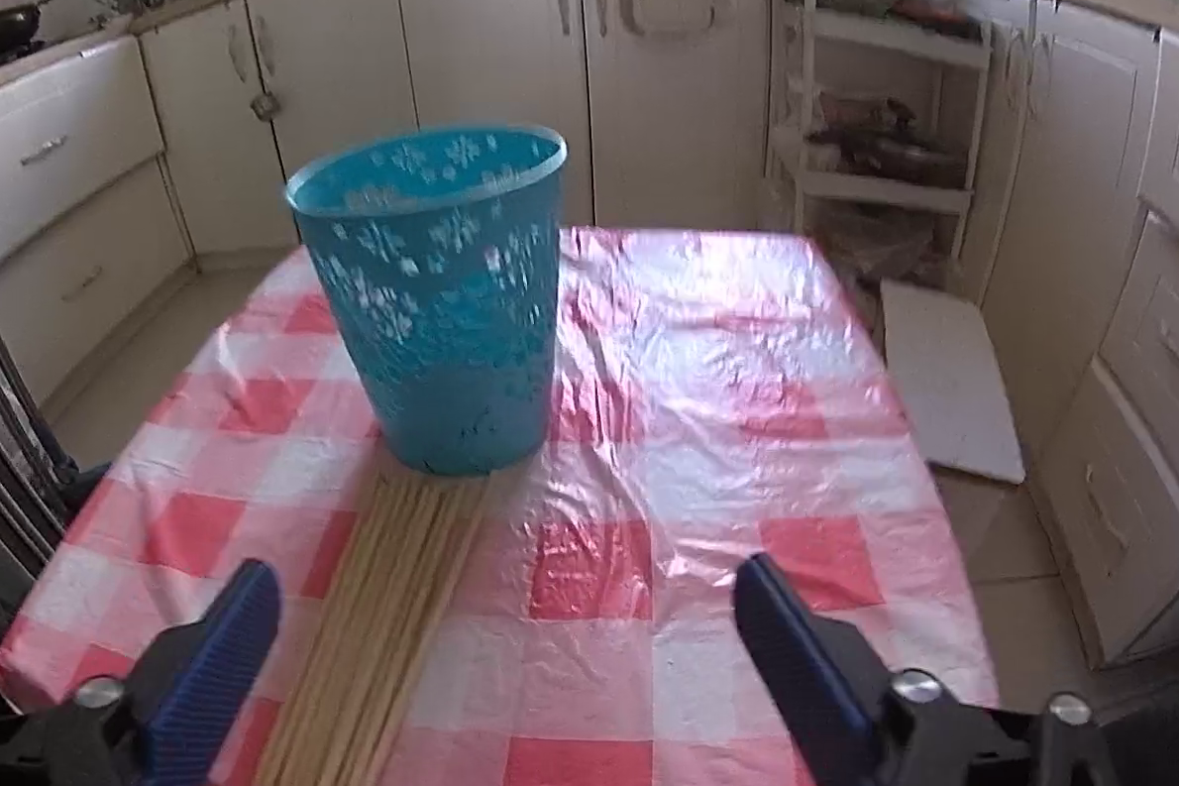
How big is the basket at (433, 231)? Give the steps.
True span ≈ 19.5 cm
Edge pixels: (409, 465), (428, 132)
Apparent span = √((428 − 409)² + (465 − 132)²) = 334 px
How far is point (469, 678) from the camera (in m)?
0.243
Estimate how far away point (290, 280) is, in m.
0.544
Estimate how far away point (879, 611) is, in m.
0.225
